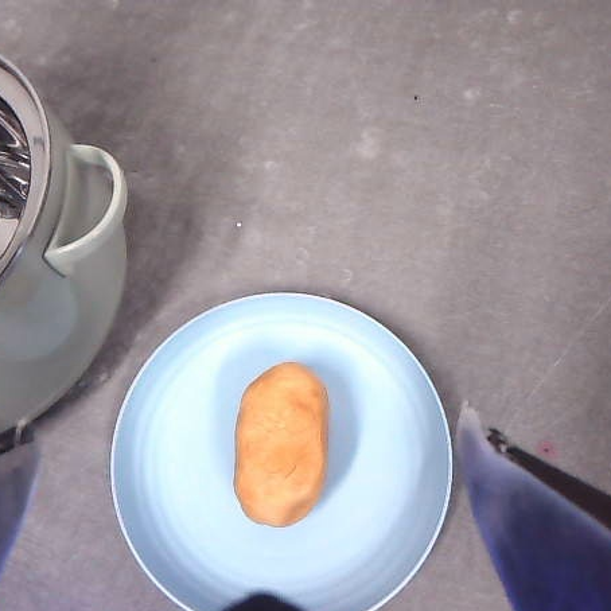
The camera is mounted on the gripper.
Between the potato and the plate at (345,559), which one is actually smaller? Answer: potato
In the image, to move the potato to the plate at (345,559), is the direction down or up? Answer: down
